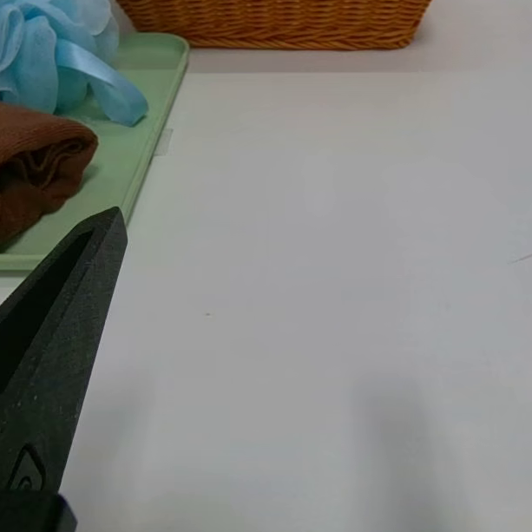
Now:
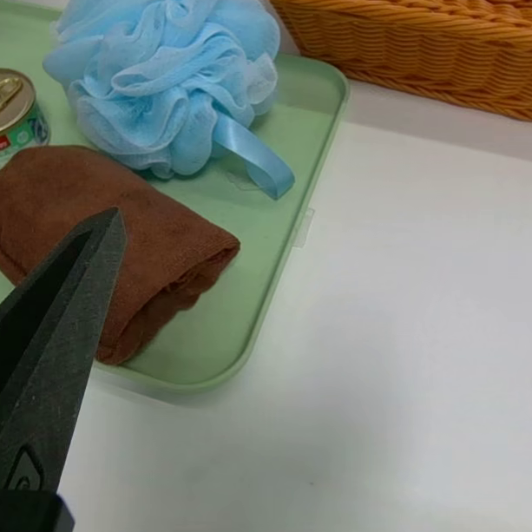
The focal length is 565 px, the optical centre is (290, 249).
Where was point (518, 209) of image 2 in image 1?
[359, 100]
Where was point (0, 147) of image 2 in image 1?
out of view
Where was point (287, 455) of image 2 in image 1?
[177, 299]
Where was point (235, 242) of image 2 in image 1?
[91, 135]
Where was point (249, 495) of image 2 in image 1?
[142, 339]
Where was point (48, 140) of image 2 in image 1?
out of view
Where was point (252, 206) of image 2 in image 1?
[108, 134]
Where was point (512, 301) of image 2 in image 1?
[370, 155]
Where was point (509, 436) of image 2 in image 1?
[394, 240]
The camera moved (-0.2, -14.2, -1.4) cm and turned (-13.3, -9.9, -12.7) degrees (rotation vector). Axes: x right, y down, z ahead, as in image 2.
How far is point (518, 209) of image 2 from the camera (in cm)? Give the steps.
Match in image 1: (359, 100)
Lens distortion: small
With the camera's turn undone = (359, 100) rotated by (13.3, 9.9, 12.7) degrees = (525, -28)
Disparity in y = -28 - 209 = -237 px
Pixels from centre = -28 - 249 = -277 px
Depth = (focal length · move down - pixels from centre · move ahead) / disparity = (565 · (-14.2) - (-277) · (-1.4)) / (-237) = (-8023 - 387.8) / (-237) = -8410.8 / (-237) = 35.5 cm
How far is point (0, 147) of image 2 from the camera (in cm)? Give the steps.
Match in image 1: out of view, so can't triangulate
Depth ≈ 34.8 cm
